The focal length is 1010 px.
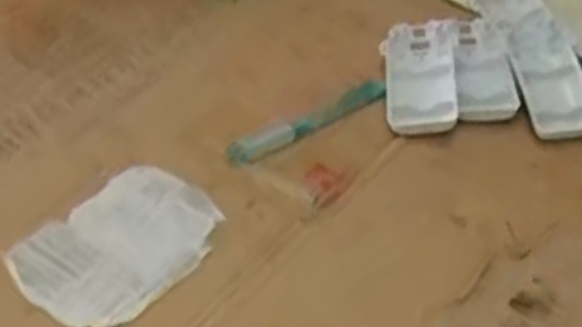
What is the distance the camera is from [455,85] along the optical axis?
2.154ft

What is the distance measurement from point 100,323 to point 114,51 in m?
0.225

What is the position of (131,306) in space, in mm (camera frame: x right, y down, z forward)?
(-85, 76, 541)

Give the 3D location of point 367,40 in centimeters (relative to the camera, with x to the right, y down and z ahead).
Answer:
(5.3, -8.6, 70.0)

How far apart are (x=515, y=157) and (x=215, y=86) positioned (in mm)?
200

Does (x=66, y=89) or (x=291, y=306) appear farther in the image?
(x=66, y=89)

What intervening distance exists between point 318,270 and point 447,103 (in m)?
0.154

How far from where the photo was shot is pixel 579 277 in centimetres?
57.9

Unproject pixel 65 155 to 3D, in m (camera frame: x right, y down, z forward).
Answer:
(-0.138, -0.005, 0.621)

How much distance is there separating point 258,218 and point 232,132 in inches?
2.67

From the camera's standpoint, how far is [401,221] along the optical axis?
1.955 feet

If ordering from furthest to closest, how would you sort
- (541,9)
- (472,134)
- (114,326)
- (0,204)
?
(541,9) → (472,134) → (0,204) → (114,326)

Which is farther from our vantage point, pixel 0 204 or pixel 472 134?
pixel 472 134

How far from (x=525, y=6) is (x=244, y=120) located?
22.5 centimetres

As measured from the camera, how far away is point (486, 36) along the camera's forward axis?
0.709 meters

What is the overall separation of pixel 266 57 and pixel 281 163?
0.109m

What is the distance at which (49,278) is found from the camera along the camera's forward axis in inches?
21.78

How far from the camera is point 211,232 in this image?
58.2cm

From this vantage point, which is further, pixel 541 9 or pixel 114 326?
pixel 541 9

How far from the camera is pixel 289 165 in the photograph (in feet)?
2.032

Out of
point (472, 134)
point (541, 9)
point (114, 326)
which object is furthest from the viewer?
point (541, 9)

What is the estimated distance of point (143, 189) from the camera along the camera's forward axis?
0.604m

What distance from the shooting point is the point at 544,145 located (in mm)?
649
